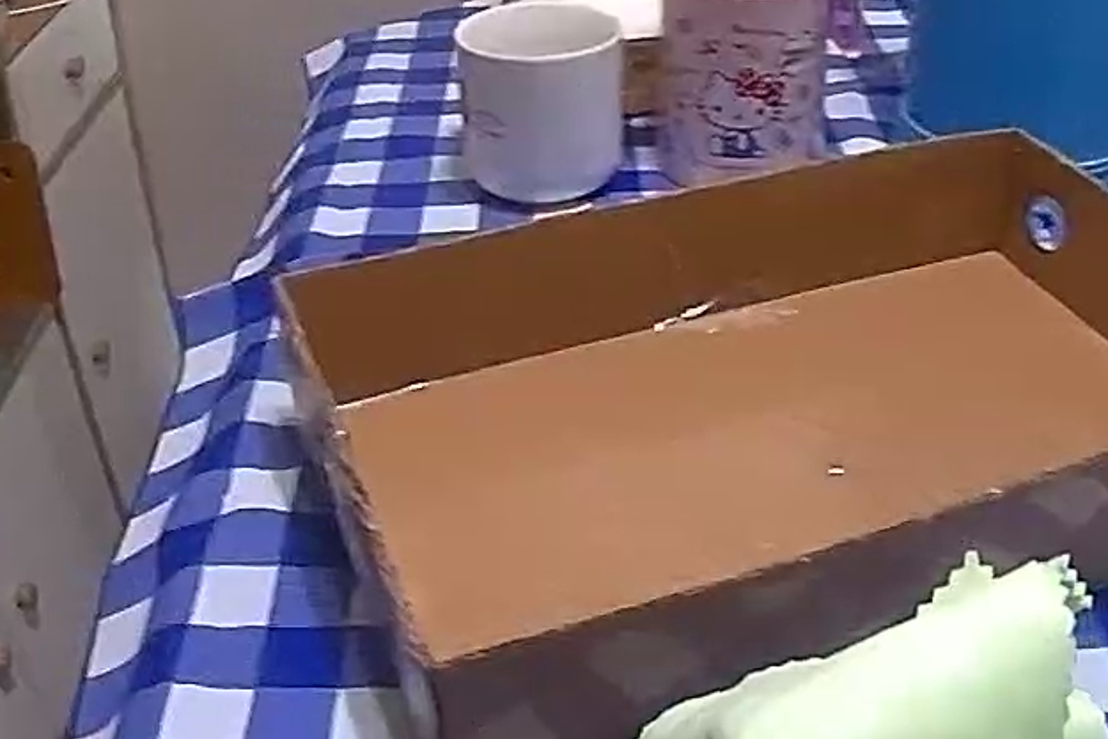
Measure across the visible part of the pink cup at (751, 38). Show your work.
True size ≈ 8.1 cm
Opposite edges: (662, 40), (829, 37)
Size in the image = √((829 - 662)² + (40 - 37)²) = 167 px
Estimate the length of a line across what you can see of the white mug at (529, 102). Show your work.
True size ≈ 7.7 cm
Opposite edges: (462, 107), (621, 97)
Size in the image = √((621 - 462)² + (107 - 97)²) = 159 px
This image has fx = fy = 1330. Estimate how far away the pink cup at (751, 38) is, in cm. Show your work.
Distance from the camera = focal length × true size / size in the image = 1330 × 8.1 / 167 = 64.5 cm
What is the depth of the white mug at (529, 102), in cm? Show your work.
Distance from the camera = focal length × true size / size in the image = 1330 × 7.7 / 159 = 64.4 cm
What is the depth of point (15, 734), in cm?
101.5
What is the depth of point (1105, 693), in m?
0.40
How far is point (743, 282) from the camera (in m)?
0.56
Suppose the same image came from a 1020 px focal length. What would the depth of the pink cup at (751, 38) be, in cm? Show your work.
Distance from the camera = focal length × true size / size in the image = 1020 × 8.1 / 167 = 49.5 cm
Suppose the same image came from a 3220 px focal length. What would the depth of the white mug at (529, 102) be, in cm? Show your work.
Distance from the camera = focal length × true size / size in the image = 3220 × 7.7 / 159 = 155.9 cm
